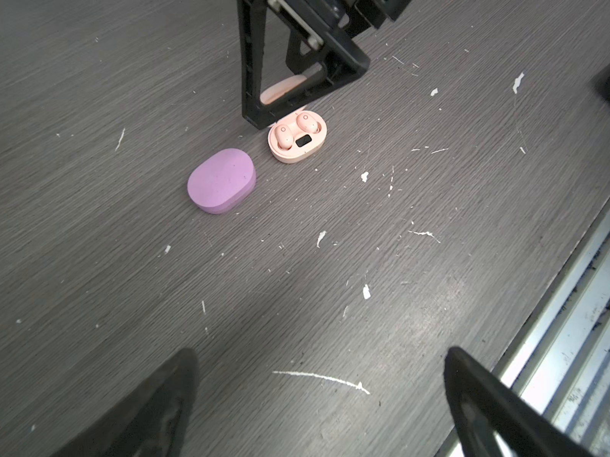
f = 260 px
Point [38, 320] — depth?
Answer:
21.6 centimeters.
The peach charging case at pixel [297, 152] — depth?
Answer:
24.0 centimeters.
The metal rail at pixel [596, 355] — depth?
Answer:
21.7 centimeters.
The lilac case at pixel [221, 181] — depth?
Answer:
22.0 centimeters.
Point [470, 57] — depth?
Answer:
30.1 centimeters.
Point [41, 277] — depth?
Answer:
22.3 centimeters.
